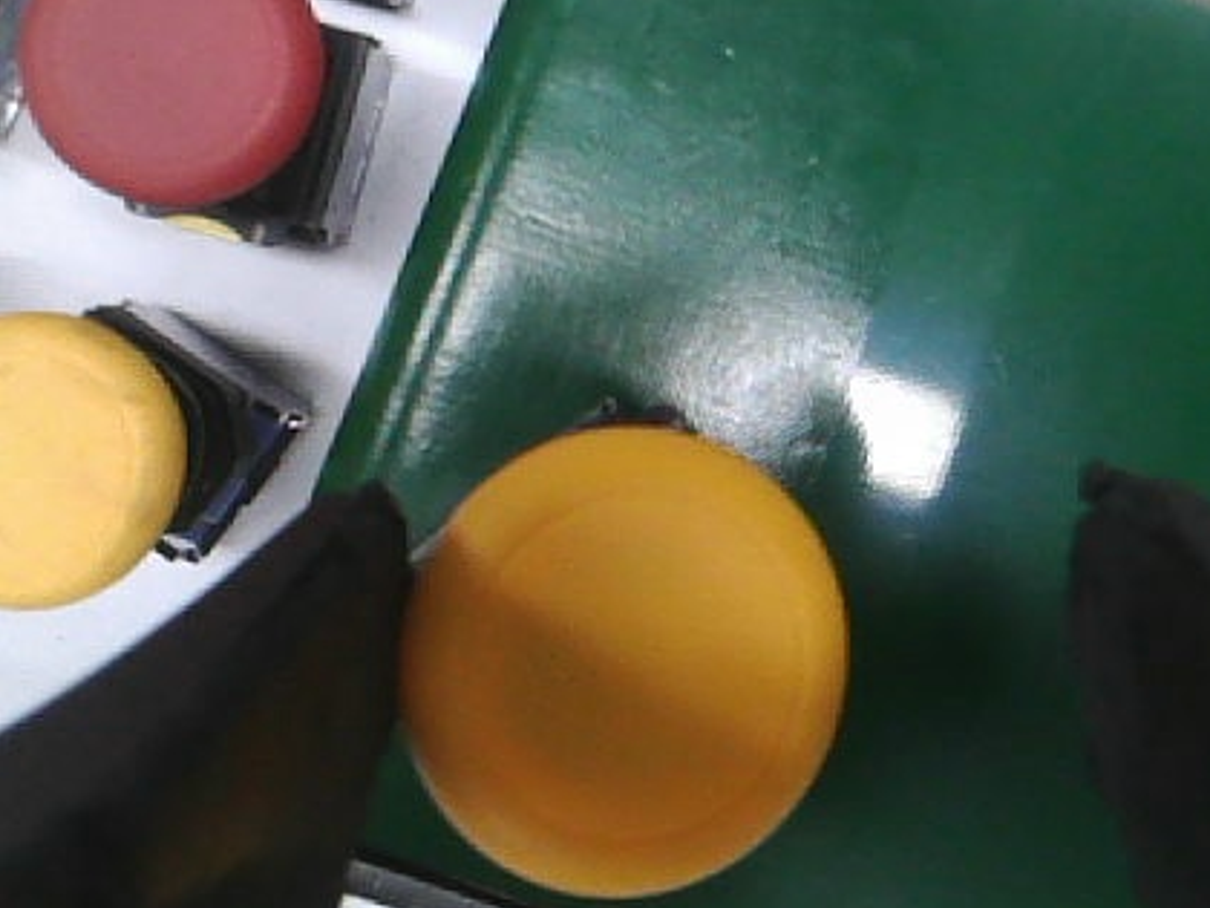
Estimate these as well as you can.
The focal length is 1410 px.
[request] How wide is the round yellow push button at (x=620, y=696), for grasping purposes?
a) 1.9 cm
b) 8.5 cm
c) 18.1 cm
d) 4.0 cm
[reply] d
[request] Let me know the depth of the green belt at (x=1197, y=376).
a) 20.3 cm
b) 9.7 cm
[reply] a
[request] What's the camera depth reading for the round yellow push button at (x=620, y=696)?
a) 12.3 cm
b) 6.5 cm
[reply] a
